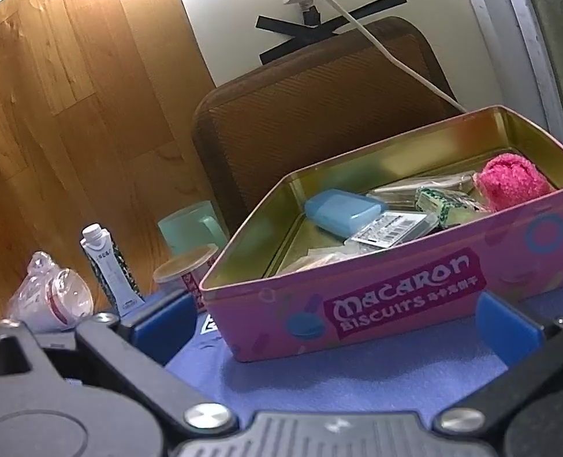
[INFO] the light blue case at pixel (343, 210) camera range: 45.4 cm.
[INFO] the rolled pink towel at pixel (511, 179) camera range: 30.8 cm.
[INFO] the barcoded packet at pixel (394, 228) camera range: 34.8 cm.
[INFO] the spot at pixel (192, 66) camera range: 57.8 cm.
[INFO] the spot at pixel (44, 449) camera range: 4.9 cm.
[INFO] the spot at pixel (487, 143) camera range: 48.9 cm.
